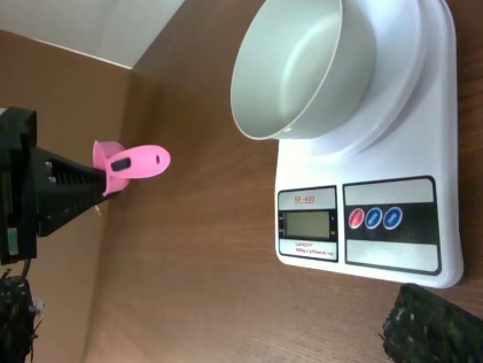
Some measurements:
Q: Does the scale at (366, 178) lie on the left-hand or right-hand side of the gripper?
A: right
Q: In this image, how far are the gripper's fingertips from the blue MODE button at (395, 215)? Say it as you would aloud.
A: seventeen centimetres
